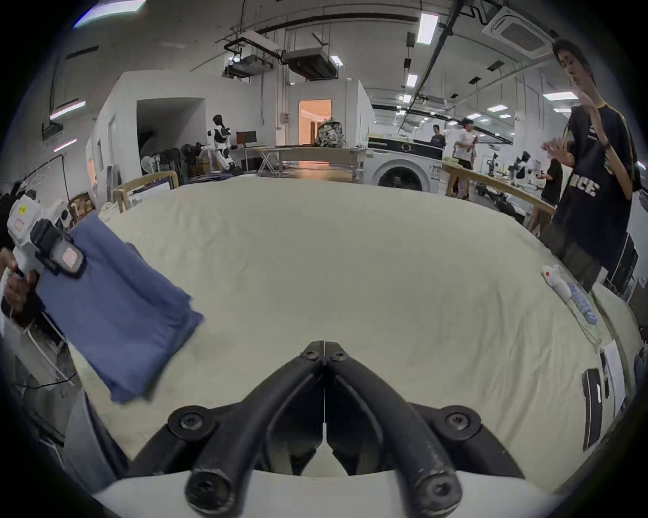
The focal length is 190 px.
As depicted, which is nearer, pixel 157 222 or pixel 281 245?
pixel 281 245

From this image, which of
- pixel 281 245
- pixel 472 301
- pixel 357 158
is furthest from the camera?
pixel 357 158

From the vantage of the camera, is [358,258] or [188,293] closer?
[188,293]

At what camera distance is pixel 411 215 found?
0.55 m

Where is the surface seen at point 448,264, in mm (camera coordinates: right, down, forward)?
(249, 11, 332)

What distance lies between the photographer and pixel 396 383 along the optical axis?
0.526 feet

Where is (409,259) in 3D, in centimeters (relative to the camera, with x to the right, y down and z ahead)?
(16.5, 0.1, 34.5)

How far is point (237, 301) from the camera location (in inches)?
9.89

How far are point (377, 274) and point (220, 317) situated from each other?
0.811 ft

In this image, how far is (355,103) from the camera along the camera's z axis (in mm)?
4571

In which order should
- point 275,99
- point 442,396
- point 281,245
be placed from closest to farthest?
point 442,396 → point 281,245 → point 275,99

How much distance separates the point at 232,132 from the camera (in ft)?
13.97

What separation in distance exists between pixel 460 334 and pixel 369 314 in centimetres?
13.0

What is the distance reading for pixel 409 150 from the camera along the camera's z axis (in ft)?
3.79

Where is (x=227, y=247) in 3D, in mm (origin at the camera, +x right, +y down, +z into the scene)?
(-201, -24, 367)

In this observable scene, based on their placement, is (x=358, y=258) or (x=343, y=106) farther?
(x=343, y=106)

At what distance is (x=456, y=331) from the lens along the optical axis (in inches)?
8.07

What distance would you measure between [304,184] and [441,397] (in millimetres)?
916

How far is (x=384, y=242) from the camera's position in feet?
1.31

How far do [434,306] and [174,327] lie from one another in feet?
1.18

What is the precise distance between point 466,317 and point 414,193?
0.77 m

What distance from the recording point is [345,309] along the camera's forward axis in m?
0.25

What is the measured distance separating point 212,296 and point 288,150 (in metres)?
1.60
